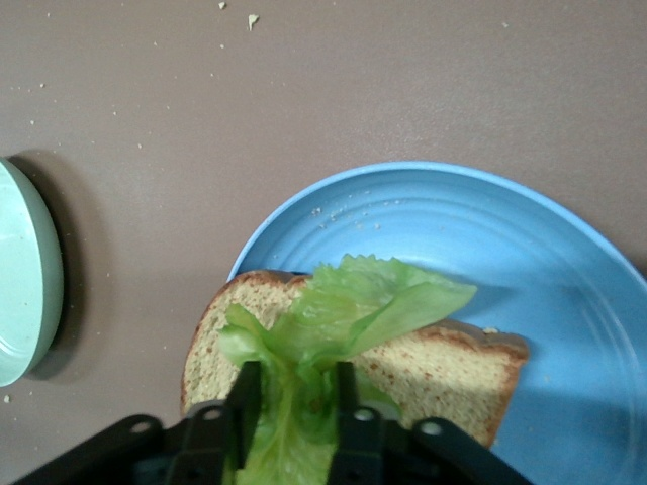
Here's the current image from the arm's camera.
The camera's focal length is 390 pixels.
the ruffled green lettuce leaf @ x=355, y=302 left/right of gripper: right
the blue plate @ x=566, y=283 lateral side: right
